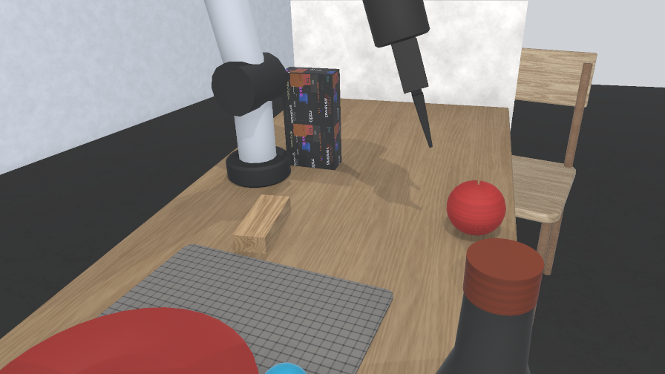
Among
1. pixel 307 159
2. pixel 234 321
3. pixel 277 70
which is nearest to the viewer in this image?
pixel 234 321

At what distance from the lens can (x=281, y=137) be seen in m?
0.996

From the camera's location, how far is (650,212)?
235.5 cm

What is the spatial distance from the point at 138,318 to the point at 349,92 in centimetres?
84.3

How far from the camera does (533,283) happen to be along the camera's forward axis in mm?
191

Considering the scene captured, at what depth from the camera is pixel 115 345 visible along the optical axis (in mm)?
473

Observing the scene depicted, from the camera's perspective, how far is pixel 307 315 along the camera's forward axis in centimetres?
51.4

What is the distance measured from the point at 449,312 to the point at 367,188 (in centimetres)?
30.2

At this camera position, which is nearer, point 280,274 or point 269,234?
point 280,274

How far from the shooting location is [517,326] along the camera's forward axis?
0.655ft

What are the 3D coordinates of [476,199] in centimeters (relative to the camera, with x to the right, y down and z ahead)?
(17.7, 1.6, 61.1)

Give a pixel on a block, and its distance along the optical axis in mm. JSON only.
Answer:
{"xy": [262, 224], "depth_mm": 642}

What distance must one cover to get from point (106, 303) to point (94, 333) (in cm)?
6.9

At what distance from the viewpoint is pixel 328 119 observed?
808mm

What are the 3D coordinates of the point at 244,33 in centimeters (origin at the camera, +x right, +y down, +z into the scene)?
(-12.7, -22.3, 72.0)

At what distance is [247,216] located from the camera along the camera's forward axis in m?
0.663

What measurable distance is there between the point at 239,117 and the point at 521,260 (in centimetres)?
62.4

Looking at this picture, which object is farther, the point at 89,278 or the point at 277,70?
the point at 277,70

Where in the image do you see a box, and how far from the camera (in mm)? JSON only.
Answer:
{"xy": [312, 117], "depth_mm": 815}
